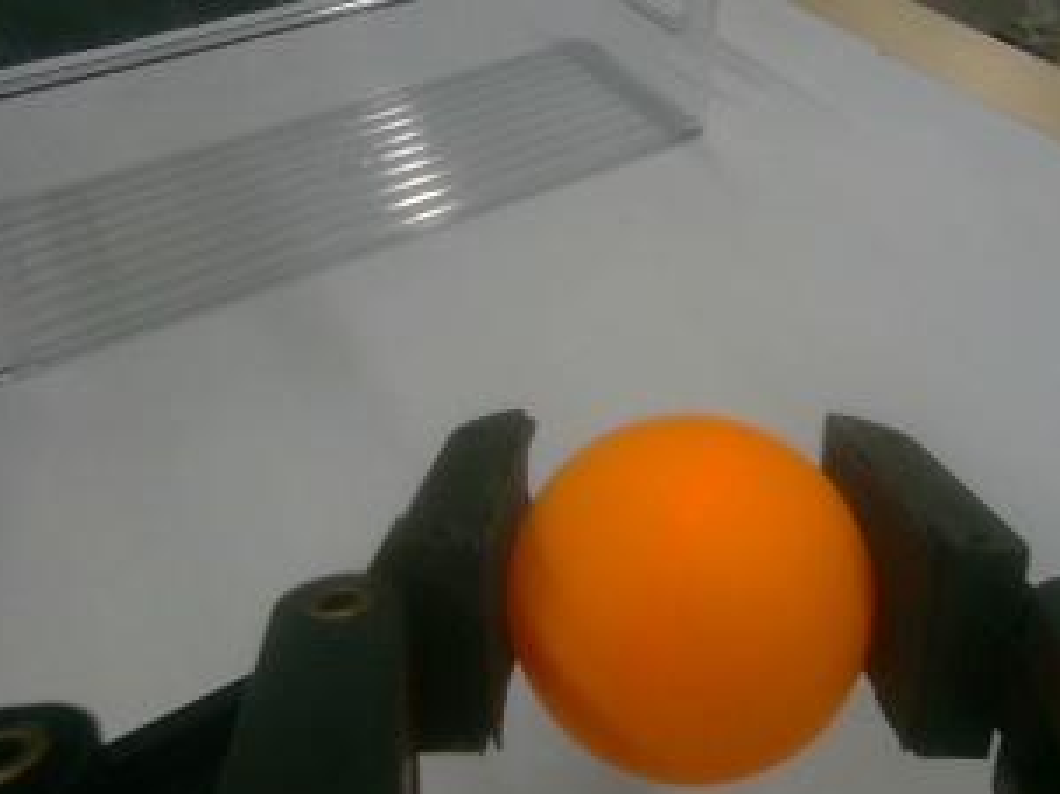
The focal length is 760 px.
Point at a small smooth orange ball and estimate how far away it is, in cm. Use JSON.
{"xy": [690, 575], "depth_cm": 6.9}
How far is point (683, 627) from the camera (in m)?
0.069
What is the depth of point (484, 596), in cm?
7.2
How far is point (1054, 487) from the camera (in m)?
0.184
